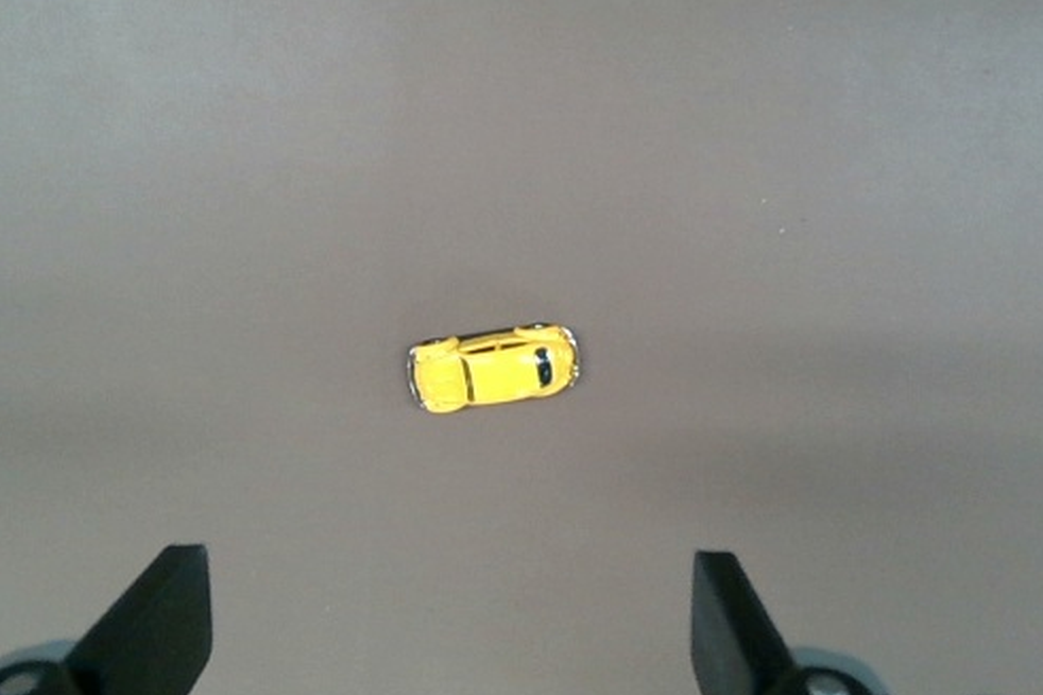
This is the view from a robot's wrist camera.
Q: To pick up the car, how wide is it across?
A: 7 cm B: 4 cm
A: B: 4 cm
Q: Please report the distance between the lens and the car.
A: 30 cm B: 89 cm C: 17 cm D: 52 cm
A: D: 52 cm
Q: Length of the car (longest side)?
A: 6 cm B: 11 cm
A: B: 11 cm
